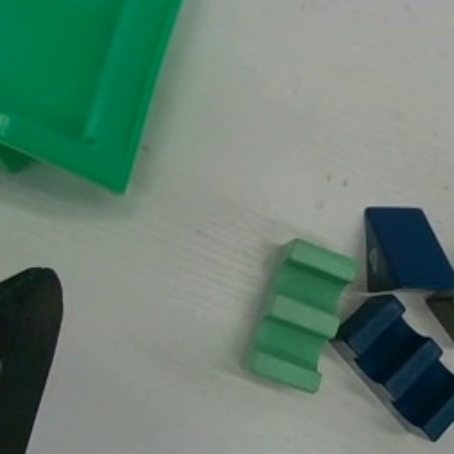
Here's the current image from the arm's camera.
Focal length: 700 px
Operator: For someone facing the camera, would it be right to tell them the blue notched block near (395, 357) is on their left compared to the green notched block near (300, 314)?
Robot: yes
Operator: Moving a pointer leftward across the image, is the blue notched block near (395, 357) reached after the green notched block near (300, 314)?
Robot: no
